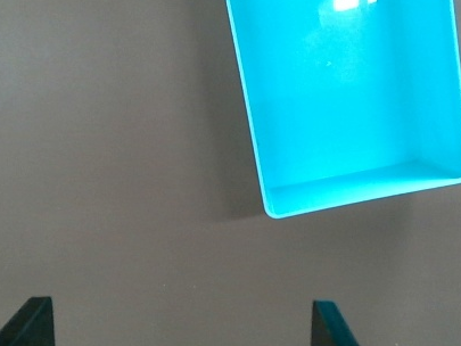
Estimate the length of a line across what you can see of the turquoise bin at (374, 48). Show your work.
Physical span ≈ 25.2 cm
Opposite edges: (240, 73), (455, 34)
Span in pixels = sqrt((455 - 240)^2 + (73 - 34)^2) = 219 px
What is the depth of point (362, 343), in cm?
63.7
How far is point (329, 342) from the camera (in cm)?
12.3
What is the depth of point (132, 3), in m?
0.567
